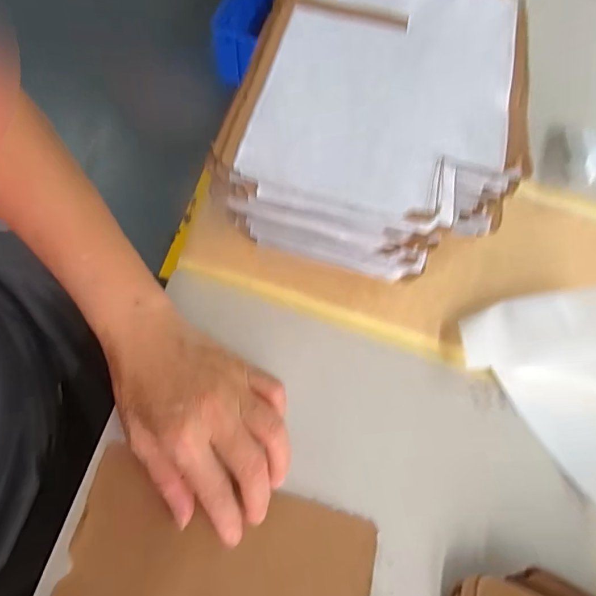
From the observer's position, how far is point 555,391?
1.141ft

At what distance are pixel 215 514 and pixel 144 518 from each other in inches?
2.40

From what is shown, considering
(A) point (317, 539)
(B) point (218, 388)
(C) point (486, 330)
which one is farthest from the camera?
(C) point (486, 330)

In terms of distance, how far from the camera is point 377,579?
307mm

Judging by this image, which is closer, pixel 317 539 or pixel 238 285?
pixel 317 539

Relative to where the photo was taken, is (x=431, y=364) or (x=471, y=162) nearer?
(x=471, y=162)

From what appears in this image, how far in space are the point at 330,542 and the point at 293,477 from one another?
0.147 ft

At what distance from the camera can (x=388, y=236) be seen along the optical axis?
29.2cm

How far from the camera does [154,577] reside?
28.8 centimetres

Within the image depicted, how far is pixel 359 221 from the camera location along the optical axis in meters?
0.285

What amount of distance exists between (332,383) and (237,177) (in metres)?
0.172

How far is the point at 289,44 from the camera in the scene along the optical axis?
314 mm

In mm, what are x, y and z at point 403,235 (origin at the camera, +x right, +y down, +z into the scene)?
(71, -44, 289)

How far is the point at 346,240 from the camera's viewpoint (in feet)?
1.000

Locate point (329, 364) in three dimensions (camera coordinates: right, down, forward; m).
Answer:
(0.024, 0.050, 0.341)

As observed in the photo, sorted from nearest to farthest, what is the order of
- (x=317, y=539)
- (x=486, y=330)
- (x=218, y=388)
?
(x=218, y=388), (x=317, y=539), (x=486, y=330)

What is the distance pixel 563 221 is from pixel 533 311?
11.3 centimetres

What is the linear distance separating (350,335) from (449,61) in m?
0.226

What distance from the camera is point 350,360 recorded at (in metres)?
0.342

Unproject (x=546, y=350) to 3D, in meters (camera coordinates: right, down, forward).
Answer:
(0.175, 0.035, 0.315)

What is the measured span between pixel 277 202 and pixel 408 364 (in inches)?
6.45

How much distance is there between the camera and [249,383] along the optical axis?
290 mm
